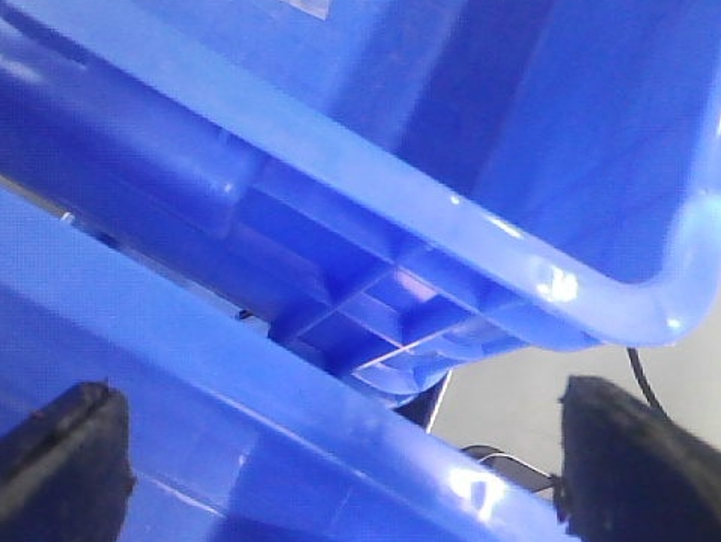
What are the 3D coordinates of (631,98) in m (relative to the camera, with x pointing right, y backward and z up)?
(0.088, -0.246, 0.056)

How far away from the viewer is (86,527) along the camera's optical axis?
98 mm

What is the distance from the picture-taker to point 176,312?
13.2 cm

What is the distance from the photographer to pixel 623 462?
0.098m

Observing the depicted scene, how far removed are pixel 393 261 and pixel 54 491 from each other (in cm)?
10.6

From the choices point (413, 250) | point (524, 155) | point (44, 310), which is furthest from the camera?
point (524, 155)

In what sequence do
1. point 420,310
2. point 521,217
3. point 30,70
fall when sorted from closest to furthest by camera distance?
point 30,70
point 420,310
point 521,217

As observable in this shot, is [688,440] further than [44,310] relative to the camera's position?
No

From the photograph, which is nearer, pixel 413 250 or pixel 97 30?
pixel 97 30

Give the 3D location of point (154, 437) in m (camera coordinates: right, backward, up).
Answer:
(-0.056, -0.201, -0.045)

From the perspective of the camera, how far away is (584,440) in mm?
110

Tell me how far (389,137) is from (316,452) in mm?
228

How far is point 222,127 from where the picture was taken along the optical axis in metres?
0.147

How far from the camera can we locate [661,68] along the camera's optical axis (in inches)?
9.33

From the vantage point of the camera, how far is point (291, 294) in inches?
9.53

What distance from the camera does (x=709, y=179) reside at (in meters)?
0.190

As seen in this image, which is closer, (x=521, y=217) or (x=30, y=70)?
(x=30, y=70)

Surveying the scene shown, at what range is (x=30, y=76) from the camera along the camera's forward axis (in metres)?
0.154

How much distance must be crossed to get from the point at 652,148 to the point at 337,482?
5.30 inches

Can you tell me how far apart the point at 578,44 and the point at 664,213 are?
0.517 ft

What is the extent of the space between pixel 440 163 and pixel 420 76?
0.151 feet

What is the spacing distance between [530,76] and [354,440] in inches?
10.88

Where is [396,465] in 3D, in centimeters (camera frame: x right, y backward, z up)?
(0.7, -13.9, -3.6)
